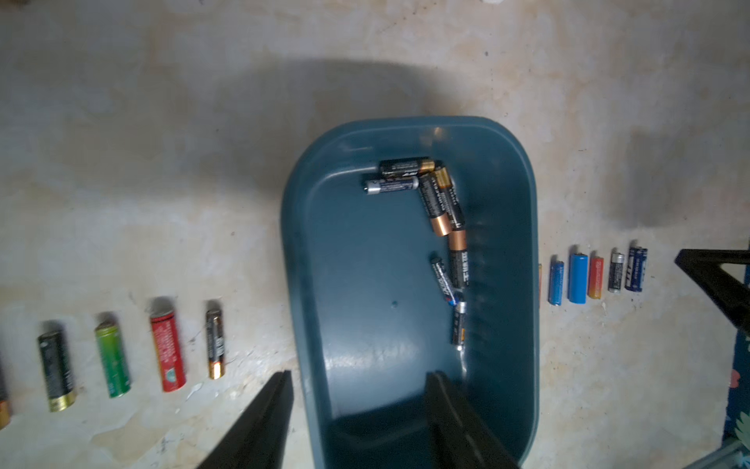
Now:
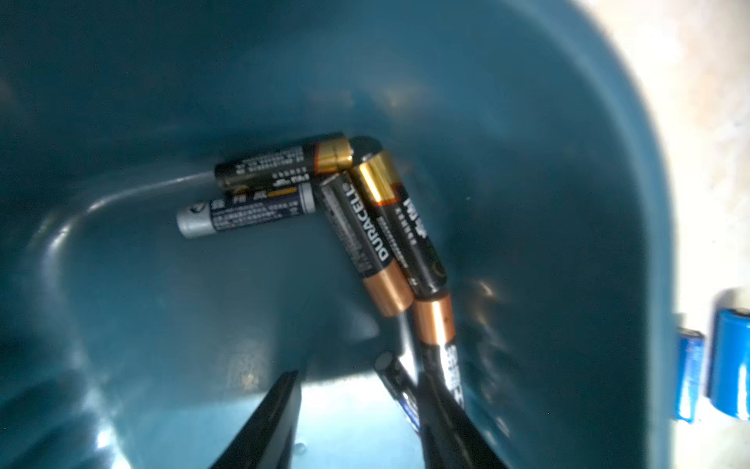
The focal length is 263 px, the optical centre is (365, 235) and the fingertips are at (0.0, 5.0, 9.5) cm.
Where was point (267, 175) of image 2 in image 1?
[402, 171]
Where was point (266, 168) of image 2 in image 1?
[403, 168]
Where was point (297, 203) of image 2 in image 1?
[411, 183]
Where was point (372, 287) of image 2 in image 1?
[434, 223]
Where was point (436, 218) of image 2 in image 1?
[463, 195]
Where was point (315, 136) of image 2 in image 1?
[420, 157]
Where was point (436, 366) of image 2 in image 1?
[458, 261]
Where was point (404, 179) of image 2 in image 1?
[452, 178]
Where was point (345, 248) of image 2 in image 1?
[428, 204]
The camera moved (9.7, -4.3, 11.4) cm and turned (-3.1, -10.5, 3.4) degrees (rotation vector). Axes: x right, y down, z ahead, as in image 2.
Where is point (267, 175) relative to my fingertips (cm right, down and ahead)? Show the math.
In image 1: (402, 171)
Lens distortion: small
Corrected for the turn = (402, 171) rotated by (3.1, 10.5, -3.4) degrees = (449, 149)
Disparity in x = 449 - 267 = 182 px
Pixels from centre = 449 - 365 = 84 px
Depth = (focal length * move right - pixels from centre * move ahead) / disparity = (263 * 9.7 - 84 * 11.4) / 182 = (2551.1 - 957.6) / 182 = 1593.5 / 182 = 8.8 cm
Right of the camera = (x - centre x) * depth / focal length = (267 - 365) * 8.8 / 263 = -3.3 cm
Down from the camera = (y - centre y) * depth / focal length = (175 - 235) * 8.8 / 263 = -2.0 cm
From the fingertips = (right, down, depth) - fingertips = (-3.3, -2.0, 8.8) - (0.0, 5.0, 9.5) = (-3.3, -7.0, -0.7) cm
Would the fingertips close on that exact spot? no
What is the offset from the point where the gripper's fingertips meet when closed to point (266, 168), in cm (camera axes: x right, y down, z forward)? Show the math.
In image 1: (403, 168)
Lens distortion: small
Corrected for the turn = (403, 168) rotated by (3.1, 10.5, -3.4) degrees = (450, 145)
Disparity in x = 450 - 266 = 184 px
Pixels from centre = 450 - 365 = 85 px
Depth = (focal length * move right - pixels from centre * move ahead) / disparity = (263 * 9.7 - 85 * 11.4) / 184 = (2551.1 - 969) / 184 = 1582.1 / 184 = 8.6 cm
Right of the camera: about -3.3 cm
Down from the camera: about -2.0 cm
From the fingertips = (right, down, depth) - fingertips = (-3.3, -2.0, 8.6) - (0.0, 5.0, 9.5) = (-3.3, -7.0, -0.9) cm
Would the fingertips close on that exact spot? no
